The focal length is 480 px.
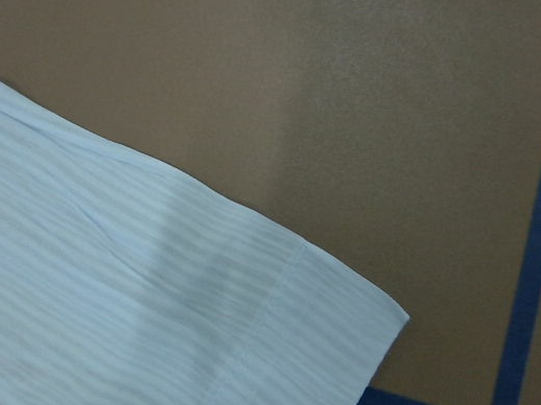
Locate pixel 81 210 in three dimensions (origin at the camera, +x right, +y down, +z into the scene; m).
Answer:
(-0.081, 0.003, 0.208)

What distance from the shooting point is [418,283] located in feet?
0.653

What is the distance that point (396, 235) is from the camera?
0.662 feet

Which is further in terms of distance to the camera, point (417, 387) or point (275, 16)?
point (275, 16)

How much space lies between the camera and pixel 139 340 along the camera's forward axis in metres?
0.200

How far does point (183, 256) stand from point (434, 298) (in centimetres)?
10.5

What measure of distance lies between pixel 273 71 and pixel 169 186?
0.224ft

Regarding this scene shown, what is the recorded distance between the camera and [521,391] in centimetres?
19.2

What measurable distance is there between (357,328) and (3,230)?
0.513ft

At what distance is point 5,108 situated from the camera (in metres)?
0.216

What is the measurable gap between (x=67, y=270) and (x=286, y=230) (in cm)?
9.5

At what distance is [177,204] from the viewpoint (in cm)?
20.7

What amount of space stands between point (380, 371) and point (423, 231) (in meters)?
0.060

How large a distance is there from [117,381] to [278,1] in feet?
0.586

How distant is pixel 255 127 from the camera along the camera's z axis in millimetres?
210

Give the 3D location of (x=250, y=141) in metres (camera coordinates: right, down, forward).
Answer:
(-0.009, -0.027, 0.210)

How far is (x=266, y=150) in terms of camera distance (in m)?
0.209

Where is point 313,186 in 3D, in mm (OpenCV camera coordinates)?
(18, -7, 206)

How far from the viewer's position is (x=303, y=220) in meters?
0.204
